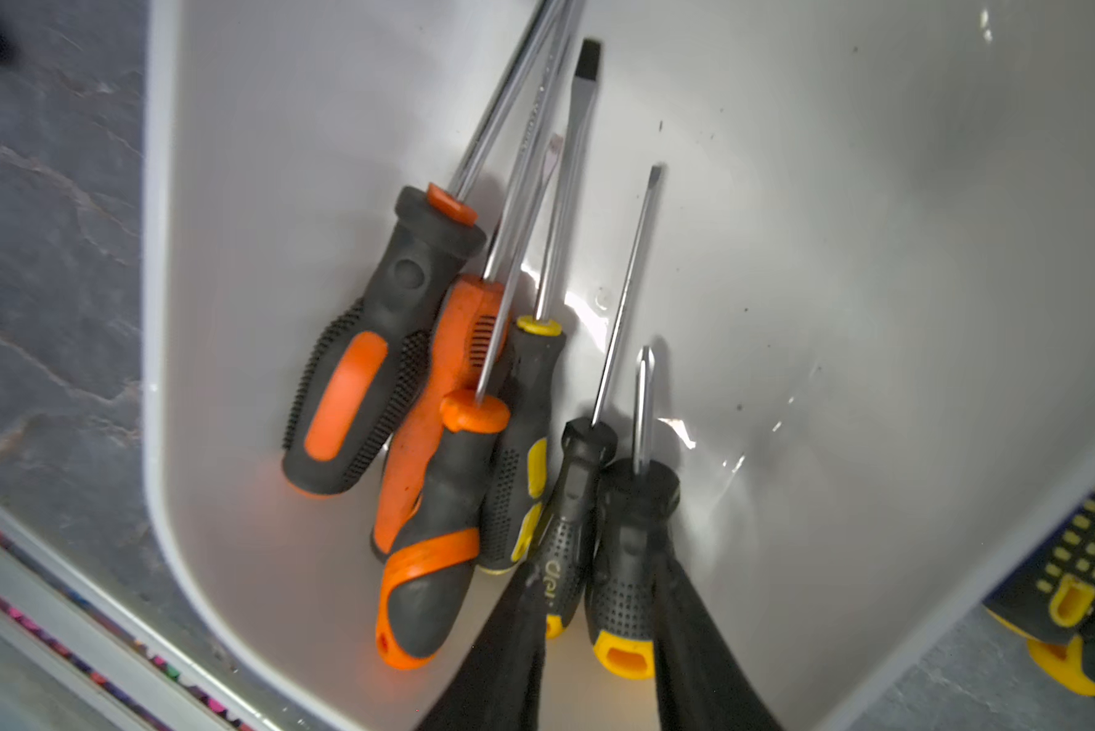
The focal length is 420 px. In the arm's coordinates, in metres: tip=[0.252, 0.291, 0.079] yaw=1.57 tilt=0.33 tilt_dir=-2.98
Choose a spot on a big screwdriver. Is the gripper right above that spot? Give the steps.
Big screwdriver: at (564, 538)
Spot straight below the gripper: (601, 508)
Error right in the image ≈ -0.013 m
Error up in the image ≈ -0.011 m
Image right, in the arm's axes = (cos(yaw), sin(yaw)) = (cos(1.57), sin(1.57)) = (0.001, 1.000)
Image up, in the arm's axes = (-sin(yaw), cos(yaw)) = (-1.000, 0.001)
Move = error right × image right + error up × image up = -0.013 × (0.001, 1.000) + (-0.011) × (-1.000, 0.001) = (0.011, -0.013) m
Target = tip + move = (0.252, 0.291) + (0.011, -0.013) = (0.263, 0.278) m
Distance to move = √(0.011² + (-0.013)²) = 0.017 m
Lined up (within 0.02 m)? 0.017 < 0.02, so yes
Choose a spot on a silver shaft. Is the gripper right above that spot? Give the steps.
Silver shaft: at (655, 170)
Spot straight below the gripper: (601, 508)
Error right in the image ≈ 0.014 m
Error up in the image ≈ 0.097 m
Image right, in the arm's axes = (cos(yaw), sin(yaw)) = (cos(1.57), sin(1.57)) = (0.001, 1.000)
Image up, in the arm's axes = (-sin(yaw), cos(yaw)) = (-1.000, 0.001)
Move = error right × image right + error up × image up = 0.014 × (0.001, 1.000) + 0.097 × (-1.000, 0.001) = (-0.097, 0.014) m
Target = tip + move = (0.252, 0.291) + (-0.097, 0.014) = (0.155, 0.305) m
Distance to move = √((-0.097)² + 0.014²) = 0.098 m
Lined up (within 0.02 m)? 0.098 ≥ 0.02, so no
